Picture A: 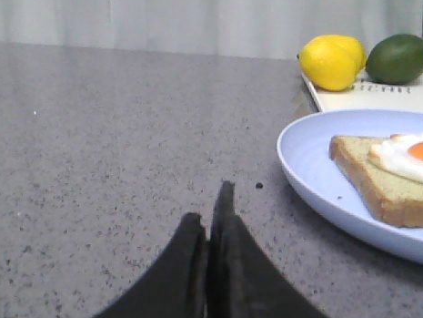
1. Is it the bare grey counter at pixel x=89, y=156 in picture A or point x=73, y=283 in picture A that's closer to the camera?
point x=73, y=283 in picture A
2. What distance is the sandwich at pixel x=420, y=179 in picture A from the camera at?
29.9 centimetres
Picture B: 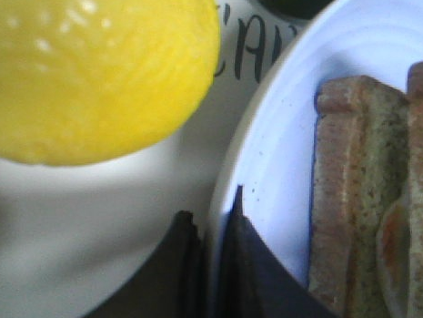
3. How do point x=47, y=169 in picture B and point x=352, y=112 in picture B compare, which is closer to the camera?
point x=47, y=169 in picture B
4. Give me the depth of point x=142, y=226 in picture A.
28.6 centimetres
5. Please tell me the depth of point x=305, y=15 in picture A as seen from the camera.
74.0 centimetres
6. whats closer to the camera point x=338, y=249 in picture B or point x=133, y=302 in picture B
point x=133, y=302 in picture B
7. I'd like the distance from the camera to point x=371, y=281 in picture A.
24.6 centimetres
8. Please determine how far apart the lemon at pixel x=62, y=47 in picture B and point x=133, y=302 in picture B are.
4.4 centimetres
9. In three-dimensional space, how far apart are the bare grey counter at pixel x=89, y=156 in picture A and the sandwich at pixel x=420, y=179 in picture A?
25.6 centimetres
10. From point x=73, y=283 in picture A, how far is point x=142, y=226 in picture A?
6.2 centimetres
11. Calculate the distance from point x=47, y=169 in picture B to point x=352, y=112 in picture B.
10.7 centimetres
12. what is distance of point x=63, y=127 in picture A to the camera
43.6 centimetres
